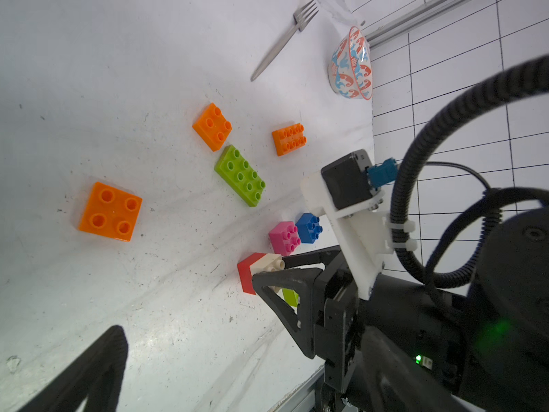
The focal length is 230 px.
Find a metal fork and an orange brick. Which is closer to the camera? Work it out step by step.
Metal fork: pixel (304, 14), depth ≈ 37.5 cm
Orange brick: pixel (112, 209), depth ≈ 15.5 cm
Depths: 15.5 < 37.5
Answer: orange brick
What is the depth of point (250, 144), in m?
0.276
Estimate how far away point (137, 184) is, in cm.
17.8
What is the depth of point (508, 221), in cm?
10.1
